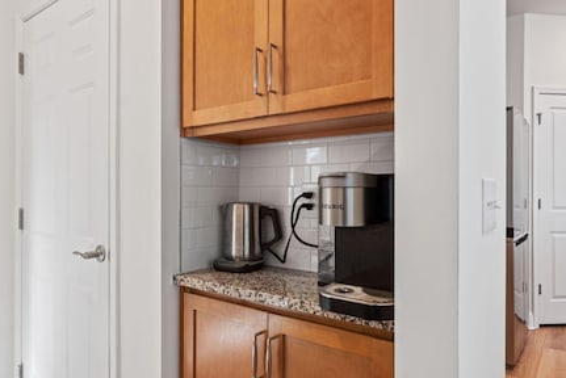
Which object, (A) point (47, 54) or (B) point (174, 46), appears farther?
(A) point (47, 54)

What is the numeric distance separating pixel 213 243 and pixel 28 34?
5.17 feet

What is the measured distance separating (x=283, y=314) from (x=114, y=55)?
1164 mm

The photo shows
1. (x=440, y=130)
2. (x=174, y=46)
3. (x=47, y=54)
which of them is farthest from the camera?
(x=47, y=54)

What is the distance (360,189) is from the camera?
1138 mm

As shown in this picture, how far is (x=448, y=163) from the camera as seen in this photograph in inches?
35.4

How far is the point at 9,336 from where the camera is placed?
7.29 feet

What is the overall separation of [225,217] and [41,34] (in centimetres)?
140

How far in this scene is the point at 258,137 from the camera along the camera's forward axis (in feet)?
5.40

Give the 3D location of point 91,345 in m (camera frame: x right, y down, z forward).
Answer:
(-0.80, 0.66, 1.75)

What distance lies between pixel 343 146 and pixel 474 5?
2.01ft

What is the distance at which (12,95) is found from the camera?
2.22 meters

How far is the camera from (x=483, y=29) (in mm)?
1144

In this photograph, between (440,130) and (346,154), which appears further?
(346,154)

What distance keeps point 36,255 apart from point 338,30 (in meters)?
1.86

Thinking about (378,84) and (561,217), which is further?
(561,217)

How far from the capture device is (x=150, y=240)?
1.49 m

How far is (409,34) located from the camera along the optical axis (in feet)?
3.16

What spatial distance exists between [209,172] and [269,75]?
1.74ft

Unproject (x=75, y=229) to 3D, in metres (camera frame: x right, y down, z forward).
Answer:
(-0.92, 0.18, 1.85)

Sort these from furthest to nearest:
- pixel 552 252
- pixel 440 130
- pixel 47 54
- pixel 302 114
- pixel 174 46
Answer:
pixel 552 252, pixel 47 54, pixel 174 46, pixel 302 114, pixel 440 130

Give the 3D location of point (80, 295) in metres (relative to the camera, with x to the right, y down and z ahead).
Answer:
(-0.88, 0.47, 1.81)

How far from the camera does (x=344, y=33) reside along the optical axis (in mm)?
1139
